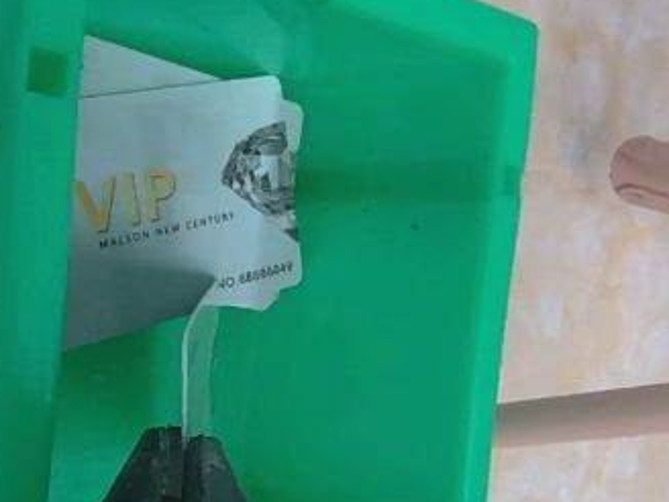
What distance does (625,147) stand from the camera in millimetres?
343

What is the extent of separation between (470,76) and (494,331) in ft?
0.18

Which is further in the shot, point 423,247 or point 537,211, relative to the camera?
point 537,211

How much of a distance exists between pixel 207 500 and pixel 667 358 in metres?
0.35

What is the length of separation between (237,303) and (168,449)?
9.6 cm

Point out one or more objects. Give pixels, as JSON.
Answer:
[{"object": "credit card", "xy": [194, 356]}]

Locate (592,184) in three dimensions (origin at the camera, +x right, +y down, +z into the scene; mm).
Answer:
(98, -24, 372)

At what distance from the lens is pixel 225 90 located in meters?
0.22

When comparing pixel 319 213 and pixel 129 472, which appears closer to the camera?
pixel 129 472

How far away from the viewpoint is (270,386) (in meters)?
0.24

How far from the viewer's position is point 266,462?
0.24 m

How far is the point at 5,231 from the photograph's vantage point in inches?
4.97

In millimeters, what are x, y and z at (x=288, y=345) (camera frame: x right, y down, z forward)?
(-13, 26, 240)

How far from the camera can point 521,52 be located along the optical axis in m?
0.20

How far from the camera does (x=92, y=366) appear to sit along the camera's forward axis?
214mm

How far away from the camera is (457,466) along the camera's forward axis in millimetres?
200

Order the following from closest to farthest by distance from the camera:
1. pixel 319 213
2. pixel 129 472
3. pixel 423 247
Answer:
pixel 129 472 → pixel 423 247 → pixel 319 213

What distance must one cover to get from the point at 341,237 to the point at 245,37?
0.06 m
